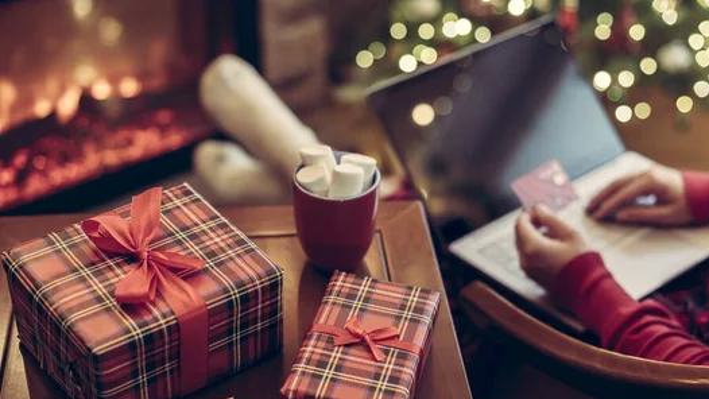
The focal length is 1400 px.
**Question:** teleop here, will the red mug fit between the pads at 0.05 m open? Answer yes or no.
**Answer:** no

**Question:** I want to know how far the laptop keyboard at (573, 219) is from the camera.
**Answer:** approx. 1.55 m

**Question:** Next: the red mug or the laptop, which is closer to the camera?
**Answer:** the red mug

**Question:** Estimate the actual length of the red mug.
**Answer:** approx. 0.11 m

